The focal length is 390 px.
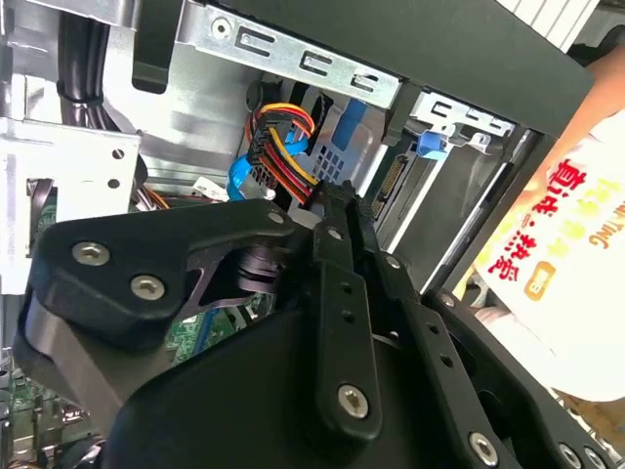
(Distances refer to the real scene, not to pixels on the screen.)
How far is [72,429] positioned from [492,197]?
16.05 inches

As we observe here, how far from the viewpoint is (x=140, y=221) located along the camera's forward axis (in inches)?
3.29

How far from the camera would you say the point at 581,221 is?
637 millimetres

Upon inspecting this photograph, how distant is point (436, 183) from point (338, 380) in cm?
23.2

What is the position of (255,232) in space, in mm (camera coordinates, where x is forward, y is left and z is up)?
(105, 15, 0)

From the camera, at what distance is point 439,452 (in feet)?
0.21

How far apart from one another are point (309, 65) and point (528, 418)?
0.367ft

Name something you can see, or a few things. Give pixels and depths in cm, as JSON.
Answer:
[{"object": "disk", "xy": [394, 184], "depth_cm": 20.4}]

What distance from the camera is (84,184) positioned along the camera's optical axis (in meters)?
0.12

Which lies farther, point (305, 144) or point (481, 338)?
point (305, 144)

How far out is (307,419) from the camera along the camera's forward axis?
0.201ft

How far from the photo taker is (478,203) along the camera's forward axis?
23.3 cm

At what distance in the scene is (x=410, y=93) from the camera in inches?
5.92

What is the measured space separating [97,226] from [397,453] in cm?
7.0

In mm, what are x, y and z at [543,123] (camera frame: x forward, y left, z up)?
(204, -124, 58)

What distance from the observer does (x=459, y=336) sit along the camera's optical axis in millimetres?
107

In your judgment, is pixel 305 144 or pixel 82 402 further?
pixel 305 144

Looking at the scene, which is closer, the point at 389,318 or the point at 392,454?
the point at 392,454
